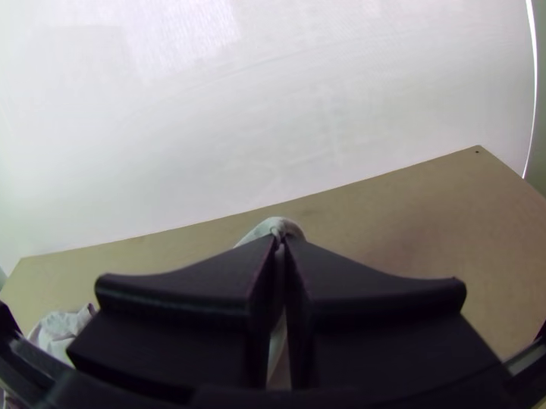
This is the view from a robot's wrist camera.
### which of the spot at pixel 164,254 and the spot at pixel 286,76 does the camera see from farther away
The spot at pixel 164,254

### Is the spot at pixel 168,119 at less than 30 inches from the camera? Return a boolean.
True

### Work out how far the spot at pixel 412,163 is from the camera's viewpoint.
15.6 inches

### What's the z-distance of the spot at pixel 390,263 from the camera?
9.7 inches

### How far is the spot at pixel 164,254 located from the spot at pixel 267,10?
14.9 inches

